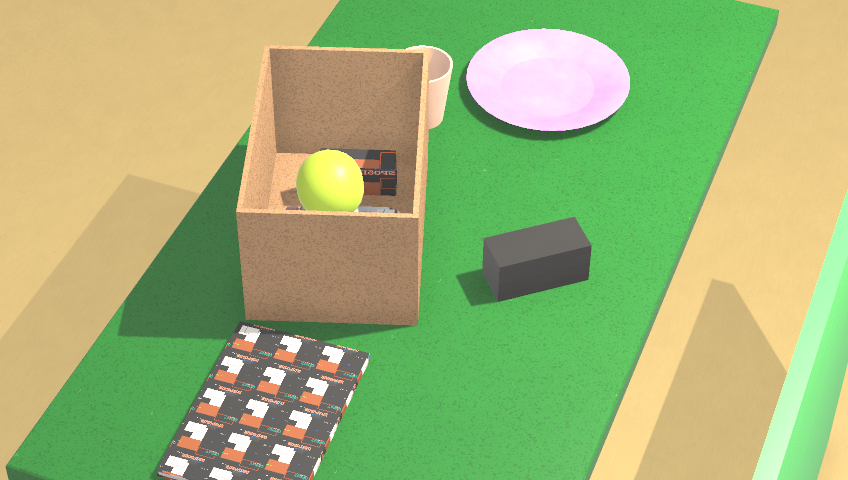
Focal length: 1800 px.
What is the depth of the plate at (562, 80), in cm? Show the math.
Physical size: about 21.5 cm
Edge pixels: (467, 80), (629, 80)
Size in the image = 629 - 467 = 162 px
Depth = focal length * physical size / size in the image = 1800 * 21.5 / 162 = 238.9 cm
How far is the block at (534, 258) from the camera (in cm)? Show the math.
Physical size: about 13.2 cm
Edge pixels: (482, 272), (591, 245)
Size in the image = sqrt((591 - 482)^2 + (272 - 245)^2) = 112 px
Depth = focal length * physical size / size in the image = 1800 * 13.2 / 112 = 212.1 cm
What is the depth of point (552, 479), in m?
1.921
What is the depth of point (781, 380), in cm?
317.8
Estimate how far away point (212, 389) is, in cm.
199.8
